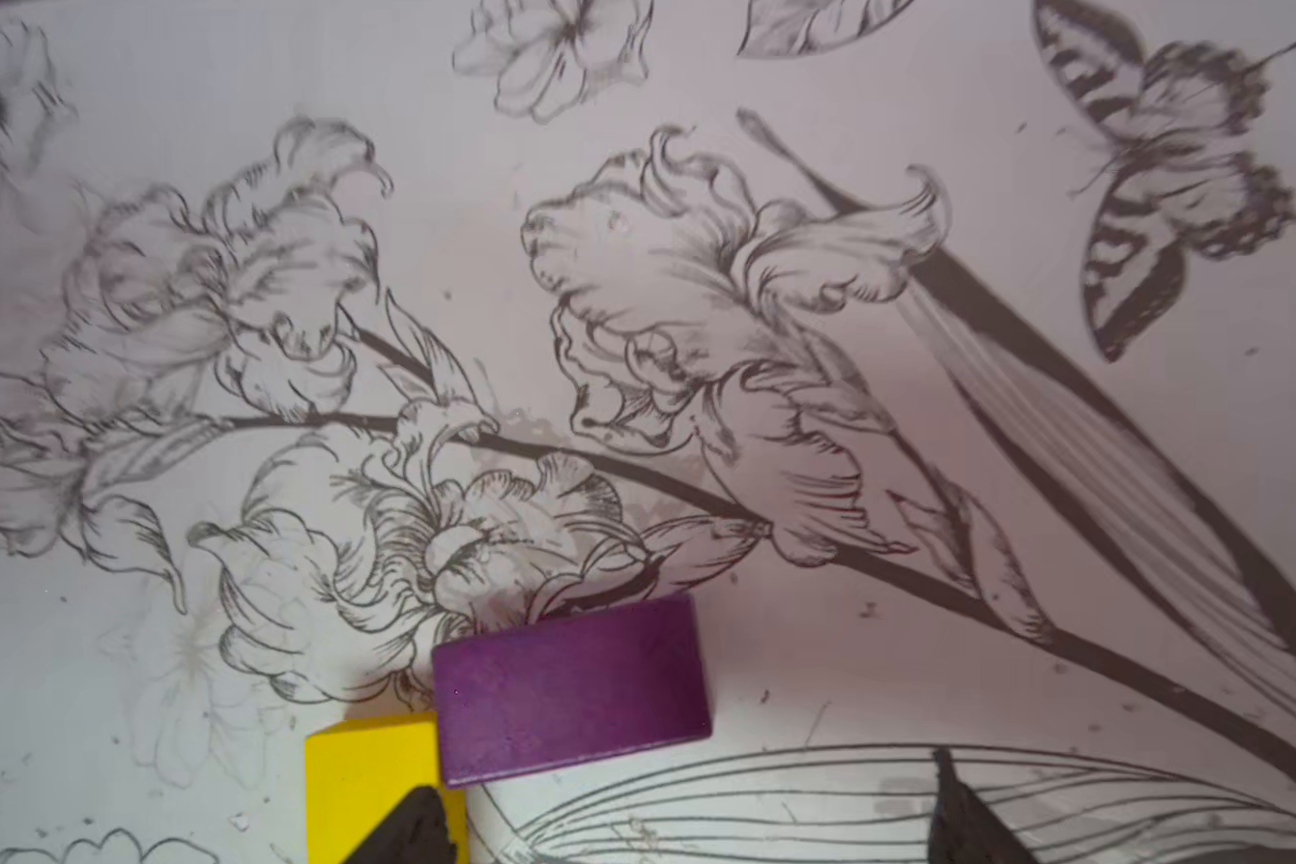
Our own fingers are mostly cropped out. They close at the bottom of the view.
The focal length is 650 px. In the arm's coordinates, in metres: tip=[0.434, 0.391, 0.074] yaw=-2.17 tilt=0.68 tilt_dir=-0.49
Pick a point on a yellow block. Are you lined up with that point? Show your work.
Yellow block: pixel (369, 761)
Going straight down, the gripper lands at: (710, 743)
Gap right in the picture ~ -0.074 m
Gap up in the picture ~ -0.002 m
Picture right, in the arm's axes = (cos(yaw), sin(yaw)) = (cos(-2.17), sin(-2.17)) = (-0.564, -0.826)
Picture up, in the arm's axes = (-sin(yaw), cos(yaw)) = (0.826, -0.564)
Move = gap right * picture right + gap up * picture up = -0.074 * (-0.564, -0.826) + (-0.002) * (0.826, -0.564) = (0.040, 0.062) m
Goal = tip + move = (0.434, 0.391) + (0.040, 0.062) = (0.474, 0.453) m
Length of the move = sqrt(0.040**2 + 0.062**2) = 0.074 m
Lined up (within 0.02 m)? 0.074 >= 0.02, so no
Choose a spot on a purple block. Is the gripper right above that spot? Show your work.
Purple block: pixel (582, 688)
Going straight down, the gripper lands at: (710, 743)
Gap right in the picture ~ -0.027 m
Gap up in the picture ~ 0.013 m
Picture right, in the arm's axes = (cos(yaw), sin(yaw)) = (cos(-2.17), sin(-2.17)) = (-0.564, -0.826)
Picture up, in the arm's axes = (-sin(yaw), cos(yaw)) = (0.826, -0.564)
Move = gap right * picture right + gap up * picture up = -0.027 * (-0.564, -0.826) + 0.013 * (0.826, -0.564) = (0.026, 0.015) m
Goal = tip + move = (0.434, 0.391) + (0.026, 0.015) = (0.460, 0.406) m
Length of the move = sqrt(0.026**2 + 0.015**2) = 0.030 m
Lined up (within 0.02 m)? 0.030 >= 0.02, so no
